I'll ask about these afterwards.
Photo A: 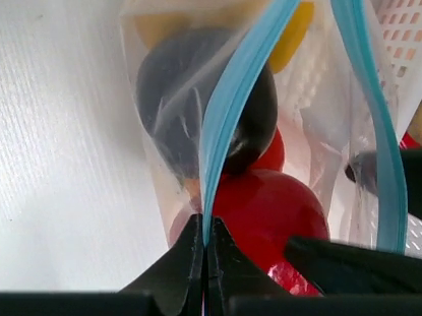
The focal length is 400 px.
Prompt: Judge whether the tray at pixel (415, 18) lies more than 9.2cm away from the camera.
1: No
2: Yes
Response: 2: Yes

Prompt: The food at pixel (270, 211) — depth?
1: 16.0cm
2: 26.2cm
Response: 1: 16.0cm

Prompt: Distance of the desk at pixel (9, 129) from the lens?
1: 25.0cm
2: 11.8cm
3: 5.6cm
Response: 1: 25.0cm

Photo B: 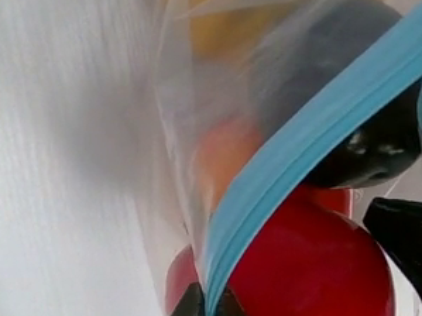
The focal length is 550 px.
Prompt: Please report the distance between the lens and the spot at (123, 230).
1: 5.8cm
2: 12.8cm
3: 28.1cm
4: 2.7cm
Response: 3: 28.1cm

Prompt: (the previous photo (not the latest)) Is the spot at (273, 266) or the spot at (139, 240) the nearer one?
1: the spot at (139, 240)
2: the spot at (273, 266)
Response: 2: the spot at (273, 266)

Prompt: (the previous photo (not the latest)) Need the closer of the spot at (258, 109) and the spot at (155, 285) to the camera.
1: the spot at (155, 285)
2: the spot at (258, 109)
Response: 1: the spot at (155, 285)

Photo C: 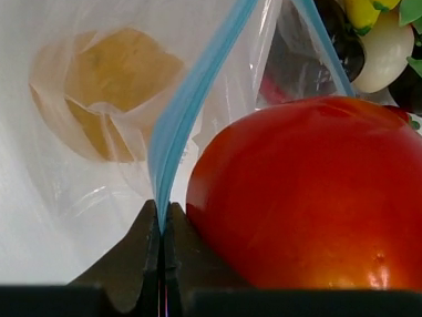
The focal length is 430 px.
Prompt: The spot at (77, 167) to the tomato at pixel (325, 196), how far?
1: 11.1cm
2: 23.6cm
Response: 2: 23.6cm

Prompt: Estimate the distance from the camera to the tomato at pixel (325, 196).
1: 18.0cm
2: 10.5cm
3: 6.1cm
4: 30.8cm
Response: 2: 10.5cm

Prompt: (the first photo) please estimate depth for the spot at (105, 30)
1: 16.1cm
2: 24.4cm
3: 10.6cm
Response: 2: 24.4cm

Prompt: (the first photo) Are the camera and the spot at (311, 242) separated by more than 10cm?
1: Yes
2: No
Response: 1: Yes

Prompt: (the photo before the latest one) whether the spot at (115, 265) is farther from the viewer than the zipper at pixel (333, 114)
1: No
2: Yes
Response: 2: Yes

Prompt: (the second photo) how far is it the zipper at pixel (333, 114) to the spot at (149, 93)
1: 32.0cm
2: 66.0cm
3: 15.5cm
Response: 3: 15.5cm

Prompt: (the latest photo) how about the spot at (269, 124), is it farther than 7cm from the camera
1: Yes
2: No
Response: 1: Yes

